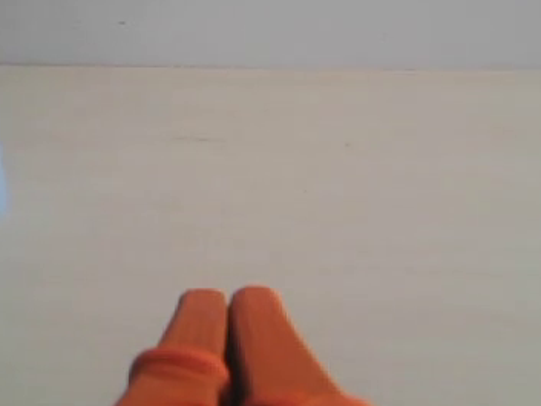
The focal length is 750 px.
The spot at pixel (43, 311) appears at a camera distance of 0.407 meters.
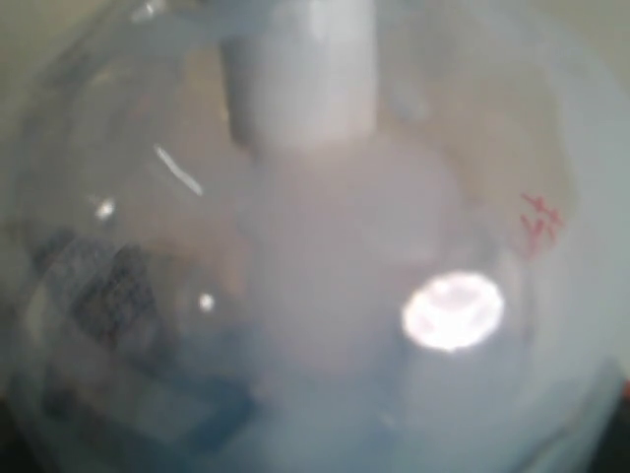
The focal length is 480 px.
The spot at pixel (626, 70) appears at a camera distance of 0.341 meters.
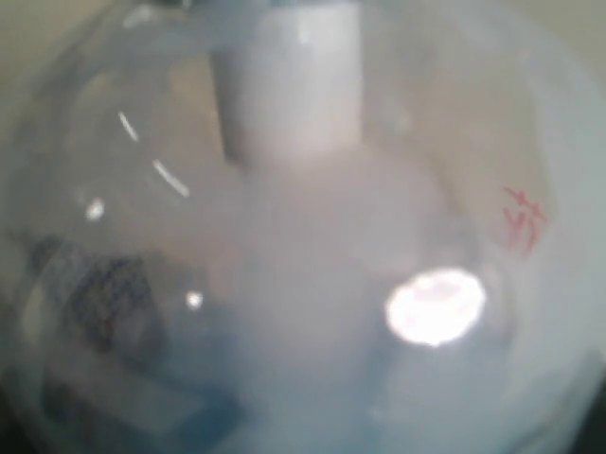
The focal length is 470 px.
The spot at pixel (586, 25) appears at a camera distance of 0.312 meters.
